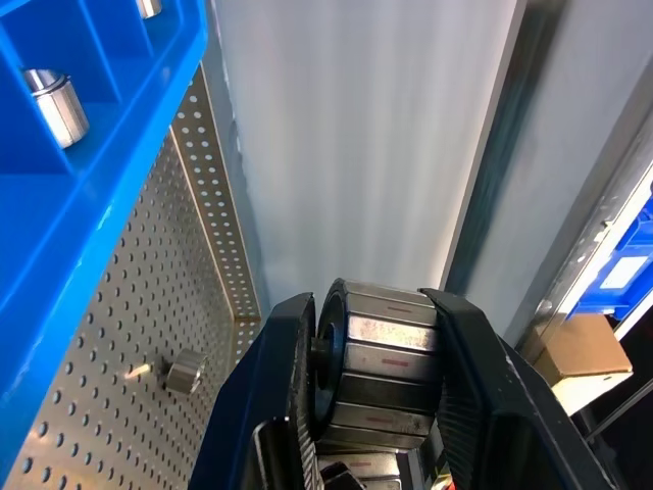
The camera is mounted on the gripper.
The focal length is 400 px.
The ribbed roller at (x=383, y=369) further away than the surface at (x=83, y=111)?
No

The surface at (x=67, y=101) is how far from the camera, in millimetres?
It's roughly 131 millimetres from the lens.

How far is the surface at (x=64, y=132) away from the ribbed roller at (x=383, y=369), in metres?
Somewhere around 0.126 metres.

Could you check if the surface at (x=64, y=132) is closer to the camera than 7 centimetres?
No

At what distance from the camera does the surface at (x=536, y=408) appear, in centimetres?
I'd say 6.3 centimetres.

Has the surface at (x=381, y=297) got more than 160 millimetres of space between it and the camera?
No

